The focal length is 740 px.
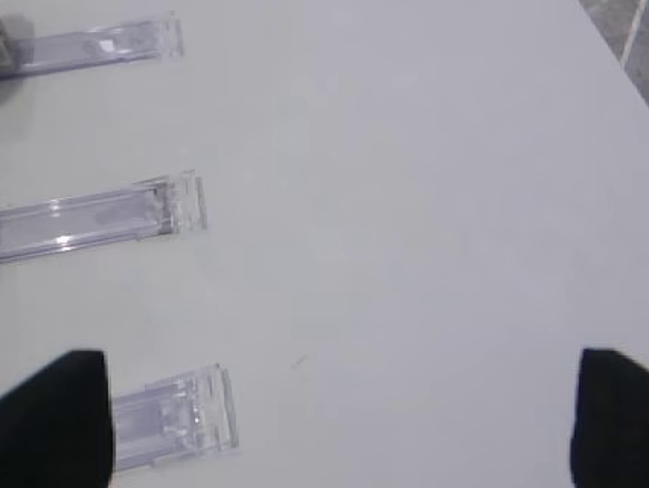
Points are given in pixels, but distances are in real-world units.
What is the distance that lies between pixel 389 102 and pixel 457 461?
225 millimetres

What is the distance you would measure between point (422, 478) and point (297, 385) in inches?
2.77

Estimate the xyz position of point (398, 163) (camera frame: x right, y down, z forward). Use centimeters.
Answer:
(4.2, -4.6, 42.4)

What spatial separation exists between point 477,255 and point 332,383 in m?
0.103

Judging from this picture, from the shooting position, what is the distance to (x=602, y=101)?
1.461 ft

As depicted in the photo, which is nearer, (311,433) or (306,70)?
(311,433)

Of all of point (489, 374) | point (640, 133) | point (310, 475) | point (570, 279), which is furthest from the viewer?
point (640, 133)

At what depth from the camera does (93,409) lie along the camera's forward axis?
4.49 inches

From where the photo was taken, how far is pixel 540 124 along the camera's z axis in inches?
17.21

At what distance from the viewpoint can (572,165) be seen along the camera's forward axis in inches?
16.41

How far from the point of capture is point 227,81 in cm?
47.3

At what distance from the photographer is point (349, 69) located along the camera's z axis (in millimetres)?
474

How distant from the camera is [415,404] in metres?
0.337

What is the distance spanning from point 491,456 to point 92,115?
308 mm

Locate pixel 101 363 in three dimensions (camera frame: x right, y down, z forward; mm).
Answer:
(-35, 19, 119)

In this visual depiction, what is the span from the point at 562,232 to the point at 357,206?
0.110 metres

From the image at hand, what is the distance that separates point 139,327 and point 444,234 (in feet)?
0.535

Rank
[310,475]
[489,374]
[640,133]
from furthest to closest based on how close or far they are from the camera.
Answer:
[640,133], [489,374], [310,475]

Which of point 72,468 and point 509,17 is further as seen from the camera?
point 509,17

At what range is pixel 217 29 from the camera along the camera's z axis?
50.5 cm

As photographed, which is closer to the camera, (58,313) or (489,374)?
(489,374)

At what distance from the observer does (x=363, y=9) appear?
0.510m

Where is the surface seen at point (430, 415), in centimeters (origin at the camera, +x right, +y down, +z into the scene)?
(4.8, 7.7, 33.4)
